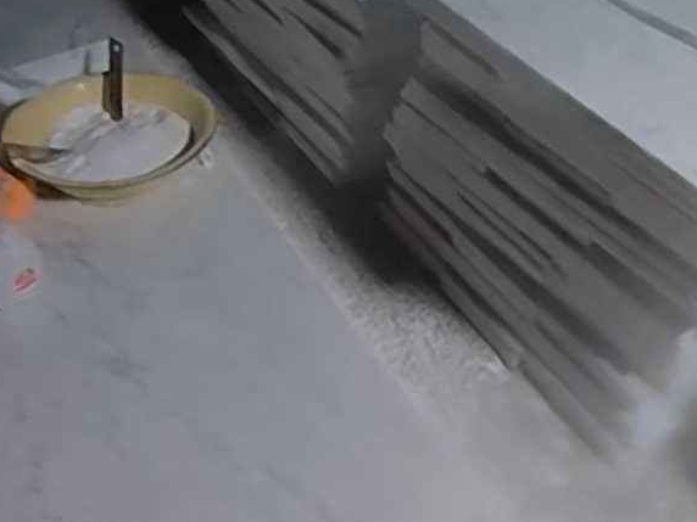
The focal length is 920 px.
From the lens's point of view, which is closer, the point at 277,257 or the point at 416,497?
the point at 416,497

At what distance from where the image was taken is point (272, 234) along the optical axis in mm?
819

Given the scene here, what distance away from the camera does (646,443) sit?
0.62 meters

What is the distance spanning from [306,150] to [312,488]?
0.38m

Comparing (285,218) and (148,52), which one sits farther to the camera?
(148,52)

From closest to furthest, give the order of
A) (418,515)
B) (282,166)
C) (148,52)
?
(418,515)
(282,166)
(148,52)

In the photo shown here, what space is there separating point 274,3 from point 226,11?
0.11 meters

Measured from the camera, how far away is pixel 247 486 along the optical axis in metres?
0.62

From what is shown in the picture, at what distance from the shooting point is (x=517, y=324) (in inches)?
27.17

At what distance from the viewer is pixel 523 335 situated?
27.06 inches

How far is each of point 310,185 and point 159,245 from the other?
6.31 inches

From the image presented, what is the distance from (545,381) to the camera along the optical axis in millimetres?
679

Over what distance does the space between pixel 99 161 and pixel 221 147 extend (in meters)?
0.12

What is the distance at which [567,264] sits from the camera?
64.3 centimetres

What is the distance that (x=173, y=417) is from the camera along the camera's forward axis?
65.8 cm

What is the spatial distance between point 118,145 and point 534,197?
404mm

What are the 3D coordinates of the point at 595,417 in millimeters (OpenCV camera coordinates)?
(171, 109, 644)

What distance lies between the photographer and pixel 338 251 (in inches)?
31.70

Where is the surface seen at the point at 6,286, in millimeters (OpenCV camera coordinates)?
(-265, 20, 712)

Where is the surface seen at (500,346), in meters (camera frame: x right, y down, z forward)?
(0.115, 0.065, 0.705)

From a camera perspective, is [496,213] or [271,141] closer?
[496,213]

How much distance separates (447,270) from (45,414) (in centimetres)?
31.9

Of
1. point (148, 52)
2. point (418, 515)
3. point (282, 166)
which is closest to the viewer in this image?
point (418, 515)
